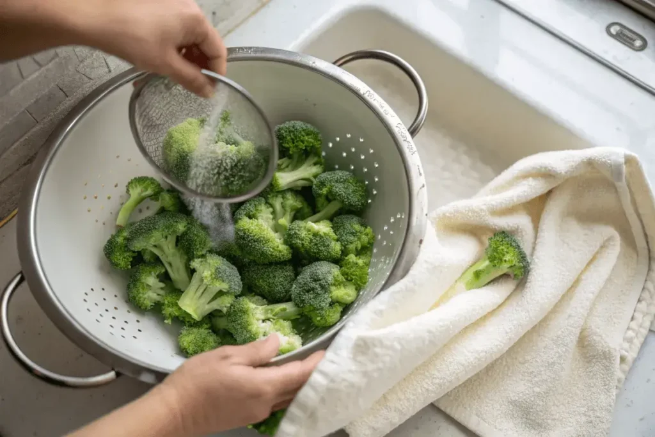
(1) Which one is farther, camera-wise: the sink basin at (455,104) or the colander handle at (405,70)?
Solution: the sink basin
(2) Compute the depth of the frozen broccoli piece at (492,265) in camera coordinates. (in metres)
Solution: about 0.548 m
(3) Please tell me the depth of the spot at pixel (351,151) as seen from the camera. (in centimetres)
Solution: about 58.4 cm
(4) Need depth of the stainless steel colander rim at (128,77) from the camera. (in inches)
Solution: about 20.2 in
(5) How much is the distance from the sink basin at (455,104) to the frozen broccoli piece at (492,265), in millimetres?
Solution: about 185 mm
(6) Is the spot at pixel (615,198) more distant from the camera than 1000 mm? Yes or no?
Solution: no
